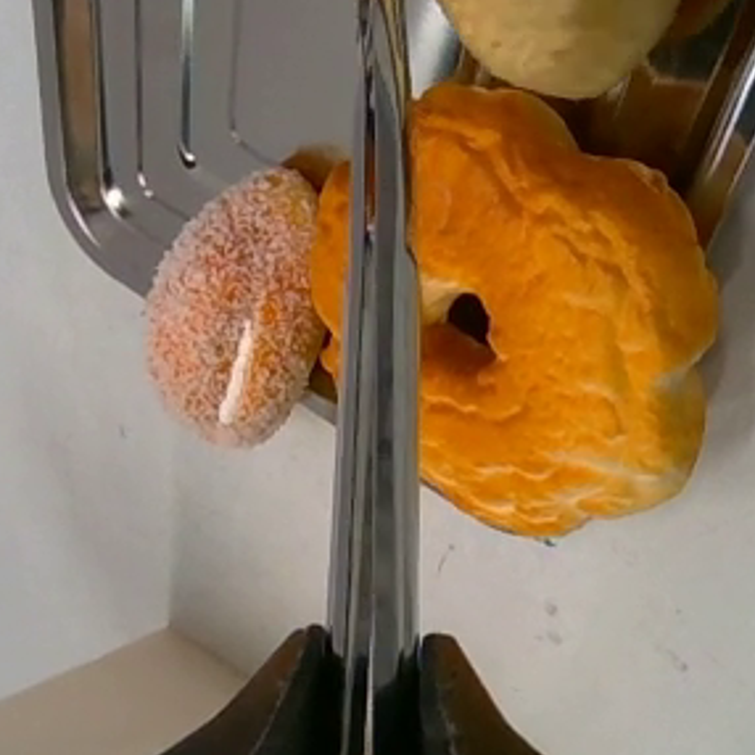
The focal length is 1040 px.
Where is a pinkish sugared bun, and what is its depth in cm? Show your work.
Location: (233, 320)
Opposite edges: (236, 186), (236, 444)
Size in pixels = 444 - 186 = 258 px
Physical size ≈ 9.1 cm
Distance = focal length · physical size / size in pixels = 1040 · 9.1 / 258 = 36.7 cm
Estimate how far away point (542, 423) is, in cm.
29.1
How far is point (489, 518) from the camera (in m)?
0.345
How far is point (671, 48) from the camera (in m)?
0.258
